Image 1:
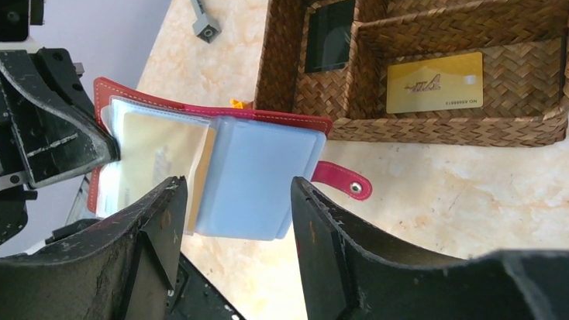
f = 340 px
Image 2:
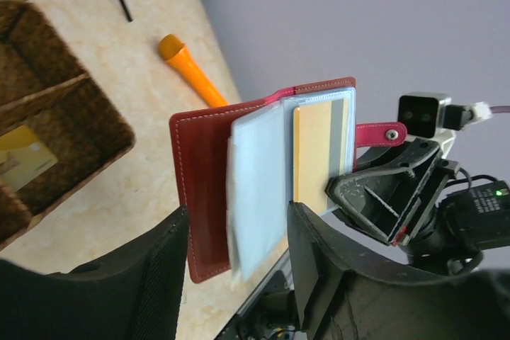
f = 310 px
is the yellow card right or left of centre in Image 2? left
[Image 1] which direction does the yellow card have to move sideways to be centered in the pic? left
